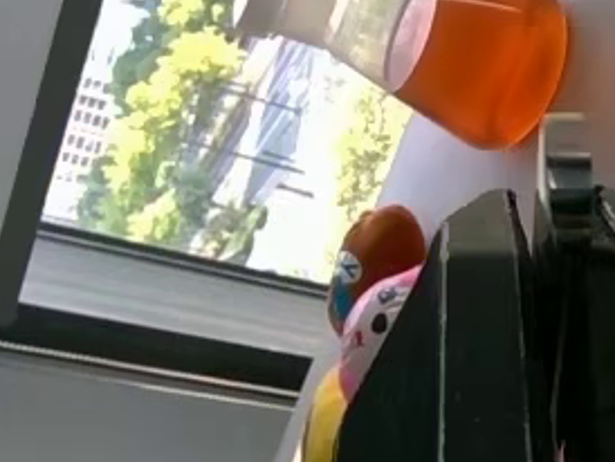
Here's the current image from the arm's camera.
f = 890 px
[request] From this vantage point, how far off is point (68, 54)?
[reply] About 0.852 m
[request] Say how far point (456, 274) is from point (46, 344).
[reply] About 0.868 m
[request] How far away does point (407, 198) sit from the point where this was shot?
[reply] About 0.621 m
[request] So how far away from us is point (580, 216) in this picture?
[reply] About 0.077 m
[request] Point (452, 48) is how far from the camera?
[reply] About 0.433 m
